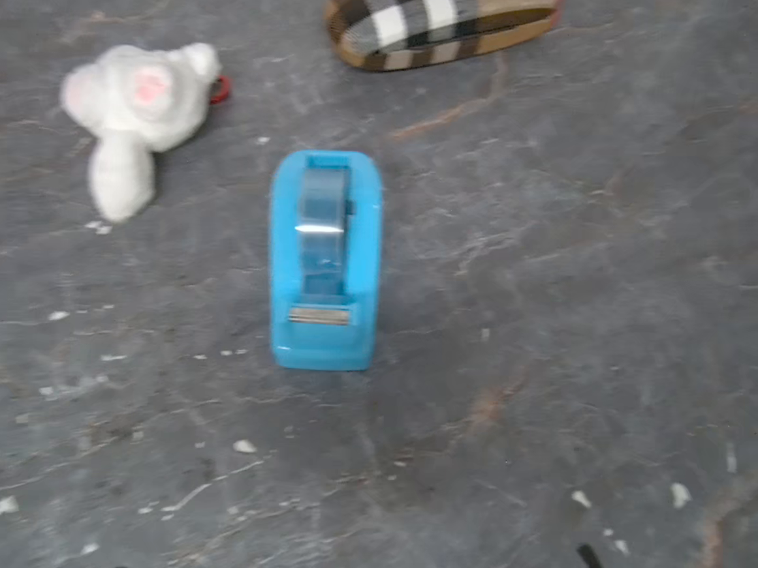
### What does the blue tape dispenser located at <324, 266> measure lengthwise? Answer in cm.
10.2 centimetres, roughly.

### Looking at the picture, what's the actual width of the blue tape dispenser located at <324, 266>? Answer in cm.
I'd say 5.3 centimetres.

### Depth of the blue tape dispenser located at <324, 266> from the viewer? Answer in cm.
20.2 centimetres or so.

